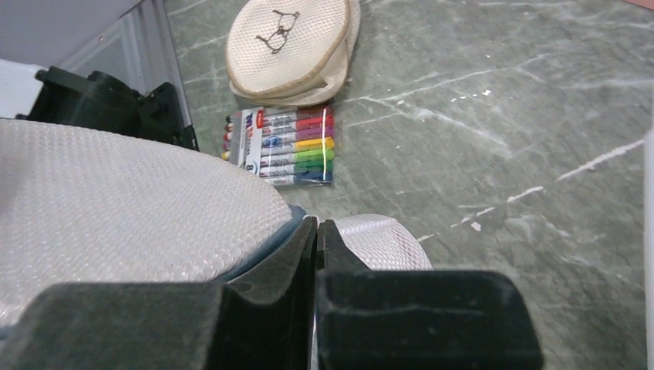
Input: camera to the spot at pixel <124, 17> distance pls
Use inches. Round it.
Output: 22in
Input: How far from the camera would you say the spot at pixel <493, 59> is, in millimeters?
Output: 324mm
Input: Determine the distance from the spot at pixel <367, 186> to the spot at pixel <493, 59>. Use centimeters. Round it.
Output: 17cm
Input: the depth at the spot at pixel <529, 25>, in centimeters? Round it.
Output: 32cm
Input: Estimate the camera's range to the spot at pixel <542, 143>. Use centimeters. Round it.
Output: 29cm
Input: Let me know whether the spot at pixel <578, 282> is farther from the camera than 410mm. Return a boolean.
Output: false
